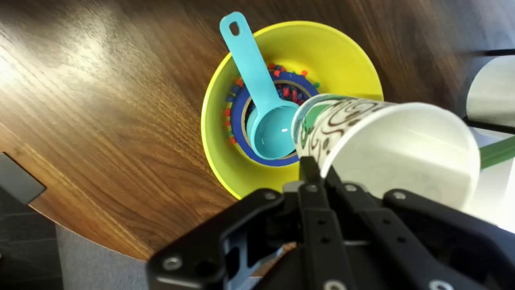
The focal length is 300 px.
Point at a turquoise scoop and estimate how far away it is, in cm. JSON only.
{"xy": [274, 130], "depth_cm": 29.3}
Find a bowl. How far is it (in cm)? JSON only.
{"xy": [339, 60], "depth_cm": 29.0}
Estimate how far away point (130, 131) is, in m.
0.30
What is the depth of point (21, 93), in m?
0.27
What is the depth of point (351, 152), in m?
0.23
